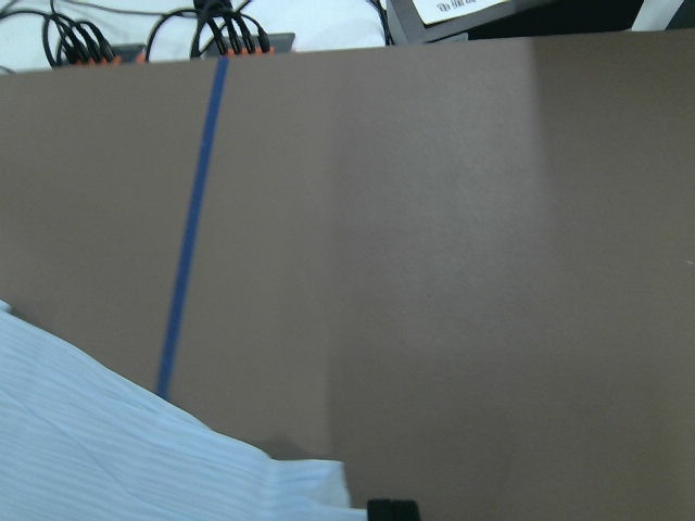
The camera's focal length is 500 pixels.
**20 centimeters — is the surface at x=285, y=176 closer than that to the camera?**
no

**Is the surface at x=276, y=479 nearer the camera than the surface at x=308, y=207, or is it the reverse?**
surface at x=276, y=479

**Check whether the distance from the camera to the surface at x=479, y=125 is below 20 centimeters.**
no

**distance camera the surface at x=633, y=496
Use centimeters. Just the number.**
26.8

